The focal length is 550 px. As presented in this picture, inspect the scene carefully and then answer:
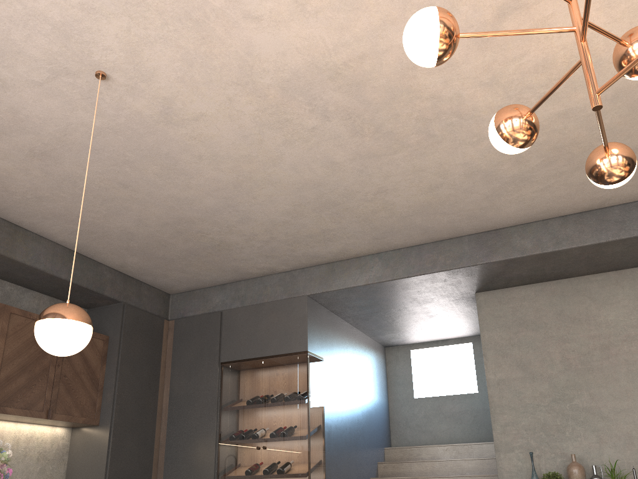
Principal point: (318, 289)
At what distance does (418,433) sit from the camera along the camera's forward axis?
6963 millimetres

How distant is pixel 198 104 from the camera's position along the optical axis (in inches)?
126

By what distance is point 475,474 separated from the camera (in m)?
5.74

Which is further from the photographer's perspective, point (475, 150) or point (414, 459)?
point (414, 459)

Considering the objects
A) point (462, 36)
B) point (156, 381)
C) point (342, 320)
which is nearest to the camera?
point (462, 36)

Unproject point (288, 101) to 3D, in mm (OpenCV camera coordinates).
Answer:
(-175, -1093, 3192)

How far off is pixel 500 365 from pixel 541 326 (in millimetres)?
525

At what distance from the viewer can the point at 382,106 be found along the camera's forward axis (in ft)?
10.7

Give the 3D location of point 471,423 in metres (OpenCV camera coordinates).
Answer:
(1.87, 1.63, 6.73)

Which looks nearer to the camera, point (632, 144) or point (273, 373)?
point (632, 144)

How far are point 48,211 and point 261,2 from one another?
2.71 meters

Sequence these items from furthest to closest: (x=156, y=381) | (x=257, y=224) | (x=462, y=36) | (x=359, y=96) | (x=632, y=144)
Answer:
(x=156, y=381), (x=257, y=224), (x=632, y=144), (x=359, y=96), (x=462, y=36)

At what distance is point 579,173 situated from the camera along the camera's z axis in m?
4.00

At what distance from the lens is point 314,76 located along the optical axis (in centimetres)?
300

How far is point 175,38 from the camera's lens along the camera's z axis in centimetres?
273

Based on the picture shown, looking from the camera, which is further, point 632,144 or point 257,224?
point 257,224

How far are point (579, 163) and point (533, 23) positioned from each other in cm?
148

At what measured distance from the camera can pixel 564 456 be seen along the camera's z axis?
472 centimetres

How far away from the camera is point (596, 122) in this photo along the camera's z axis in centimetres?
344

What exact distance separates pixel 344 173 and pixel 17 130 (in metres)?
2.12

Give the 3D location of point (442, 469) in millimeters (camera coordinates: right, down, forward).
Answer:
(1377, 2005, 6158)

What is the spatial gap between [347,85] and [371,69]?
17 centimetres

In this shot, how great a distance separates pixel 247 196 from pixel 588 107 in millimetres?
2380
